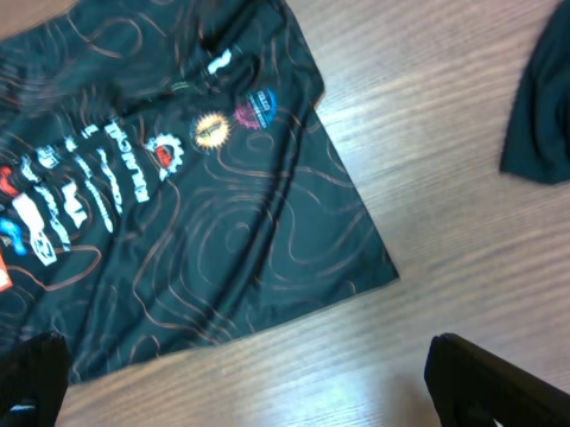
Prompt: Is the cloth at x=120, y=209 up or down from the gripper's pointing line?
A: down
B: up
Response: A

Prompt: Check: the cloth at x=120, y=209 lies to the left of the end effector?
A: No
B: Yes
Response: B

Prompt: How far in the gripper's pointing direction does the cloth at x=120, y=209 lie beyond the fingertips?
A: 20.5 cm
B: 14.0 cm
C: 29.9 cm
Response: C

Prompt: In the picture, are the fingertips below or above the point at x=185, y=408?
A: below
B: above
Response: B

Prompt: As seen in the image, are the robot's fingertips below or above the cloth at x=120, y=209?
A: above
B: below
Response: B

